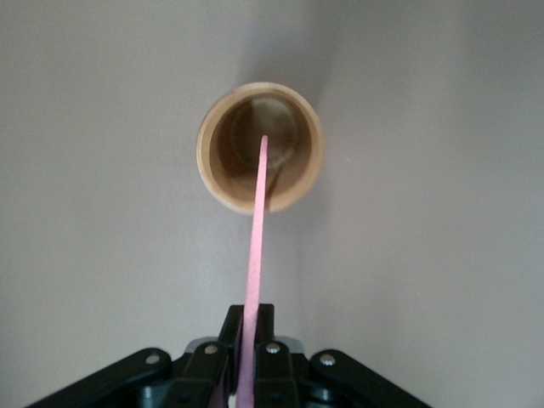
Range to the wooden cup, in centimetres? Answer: Somewhere near 30.9 cm.
